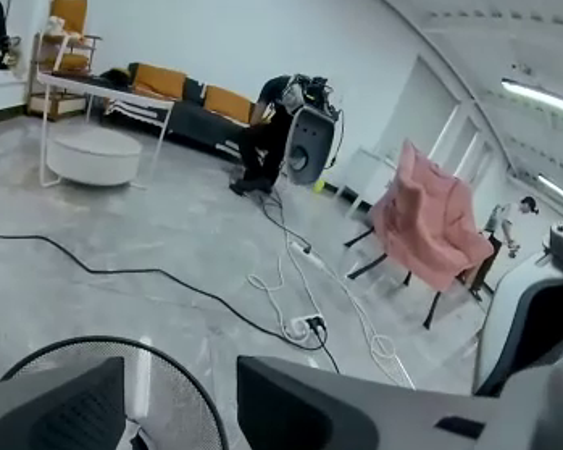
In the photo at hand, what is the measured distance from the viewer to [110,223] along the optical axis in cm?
73.0

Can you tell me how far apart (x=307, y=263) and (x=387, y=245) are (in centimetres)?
51.0

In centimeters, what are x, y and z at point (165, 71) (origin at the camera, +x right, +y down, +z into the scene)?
(-106.1, -162.5, 210.5)

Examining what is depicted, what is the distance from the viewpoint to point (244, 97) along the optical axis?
2.62 m

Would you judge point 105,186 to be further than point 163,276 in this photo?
Yes

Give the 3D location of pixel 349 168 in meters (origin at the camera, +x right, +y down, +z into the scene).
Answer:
(1.052, -0.852, 3.914)

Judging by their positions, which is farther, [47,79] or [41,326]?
[47,79]

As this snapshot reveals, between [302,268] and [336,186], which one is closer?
[302,268]

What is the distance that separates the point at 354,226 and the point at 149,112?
2293 millimetres

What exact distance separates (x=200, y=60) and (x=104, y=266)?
8.609 feet

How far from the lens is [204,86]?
2.44 metres

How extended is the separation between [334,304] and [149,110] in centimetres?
204.1

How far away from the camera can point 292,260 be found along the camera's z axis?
49.11 inches

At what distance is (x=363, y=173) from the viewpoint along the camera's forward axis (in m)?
3.75

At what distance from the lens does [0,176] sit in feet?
1.81

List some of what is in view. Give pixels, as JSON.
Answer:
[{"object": "white trash", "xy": [126, 445]}]

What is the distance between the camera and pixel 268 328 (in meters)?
0.75

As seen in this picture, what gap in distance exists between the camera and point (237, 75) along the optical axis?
8.413 feet
